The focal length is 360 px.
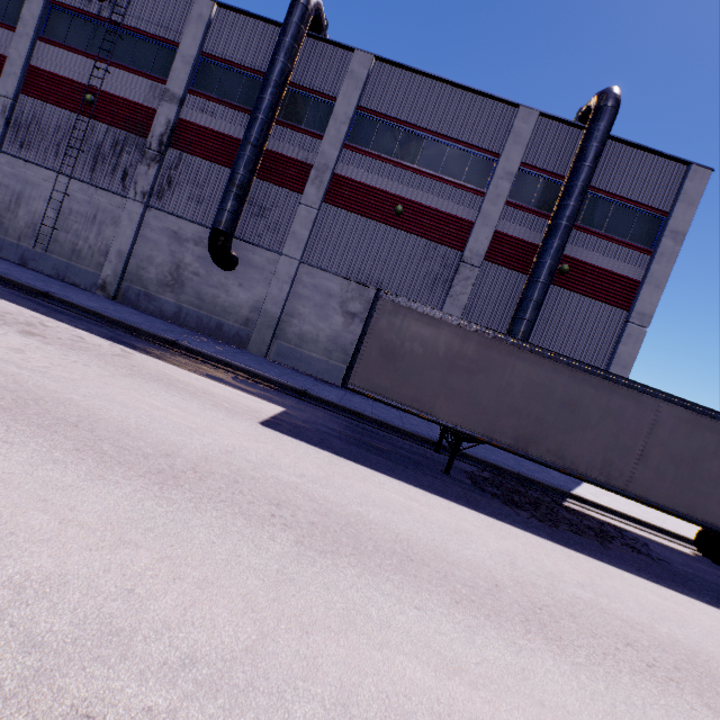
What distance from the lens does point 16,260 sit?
18.0 m

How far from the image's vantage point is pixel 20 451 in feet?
13.3

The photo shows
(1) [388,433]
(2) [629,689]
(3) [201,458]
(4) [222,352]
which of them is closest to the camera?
(2) [629,689]

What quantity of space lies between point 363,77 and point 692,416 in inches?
721

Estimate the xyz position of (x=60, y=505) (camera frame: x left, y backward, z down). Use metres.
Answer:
(2.88, -3.46, 1.40)

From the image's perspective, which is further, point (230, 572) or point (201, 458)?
point (201, 458)

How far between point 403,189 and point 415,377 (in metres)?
11.2

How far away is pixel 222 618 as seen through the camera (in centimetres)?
291

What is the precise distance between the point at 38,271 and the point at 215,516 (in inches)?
814

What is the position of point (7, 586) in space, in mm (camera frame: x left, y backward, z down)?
(2476, -2527, 1591)

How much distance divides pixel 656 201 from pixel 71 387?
22.4 metres

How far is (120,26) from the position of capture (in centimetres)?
1711

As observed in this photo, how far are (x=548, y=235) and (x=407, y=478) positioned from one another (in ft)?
40.6

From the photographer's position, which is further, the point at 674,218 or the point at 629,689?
the point at 674,218

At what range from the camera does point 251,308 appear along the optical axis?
17.4m

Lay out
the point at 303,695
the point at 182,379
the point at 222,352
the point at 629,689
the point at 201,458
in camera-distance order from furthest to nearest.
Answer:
the point at 222,352
the point at 182,379
the point at 201,458
the point at 629,689
the point at 303,695

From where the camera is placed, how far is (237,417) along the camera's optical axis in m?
7.95

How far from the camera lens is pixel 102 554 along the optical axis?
309 cm

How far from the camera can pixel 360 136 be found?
672 inches

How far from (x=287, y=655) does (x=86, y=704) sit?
129 cm

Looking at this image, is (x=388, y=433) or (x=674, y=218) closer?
(x=388, y=433)

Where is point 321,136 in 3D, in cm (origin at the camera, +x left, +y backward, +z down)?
(184, -1703, -1056)

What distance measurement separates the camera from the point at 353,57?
16.7m
